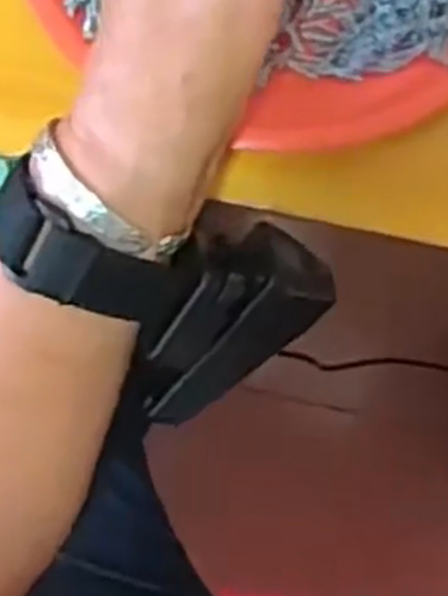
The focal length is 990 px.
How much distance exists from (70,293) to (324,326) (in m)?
0.587

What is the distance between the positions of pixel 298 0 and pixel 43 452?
0.185 m

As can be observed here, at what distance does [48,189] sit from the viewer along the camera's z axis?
276 millimetres

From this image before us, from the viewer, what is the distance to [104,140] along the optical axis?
0.273m

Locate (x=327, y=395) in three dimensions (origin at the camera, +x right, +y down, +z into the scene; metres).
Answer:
(0.089, 0.084, 0.872)

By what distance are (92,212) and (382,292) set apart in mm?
596

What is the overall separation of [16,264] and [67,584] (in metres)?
0.158

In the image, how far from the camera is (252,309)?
301mm

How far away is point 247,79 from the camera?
0.874ft

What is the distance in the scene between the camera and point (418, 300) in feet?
2.770

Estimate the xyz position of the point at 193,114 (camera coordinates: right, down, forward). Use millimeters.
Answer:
(-8, -50, 267)

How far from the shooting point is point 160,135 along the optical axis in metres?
0.268

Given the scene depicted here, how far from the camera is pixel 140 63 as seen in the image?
0.260 metres

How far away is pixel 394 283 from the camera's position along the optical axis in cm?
84.4

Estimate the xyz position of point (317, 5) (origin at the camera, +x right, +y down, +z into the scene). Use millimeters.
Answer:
(34, -107, 359)

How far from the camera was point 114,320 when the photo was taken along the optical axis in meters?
0.308
